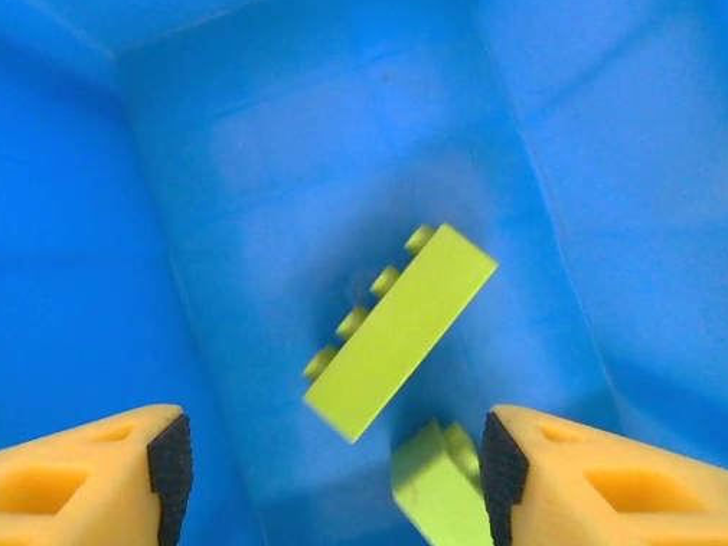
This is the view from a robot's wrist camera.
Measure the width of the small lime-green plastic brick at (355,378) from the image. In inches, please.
About 0.8 in.

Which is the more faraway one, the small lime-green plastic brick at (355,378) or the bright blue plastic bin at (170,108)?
The bright blue plastic bin is the farther one.

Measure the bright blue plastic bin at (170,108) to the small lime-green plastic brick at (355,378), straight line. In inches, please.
It's about 4.4 in.

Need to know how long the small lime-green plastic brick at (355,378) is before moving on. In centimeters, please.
6.3 cm, roughly.

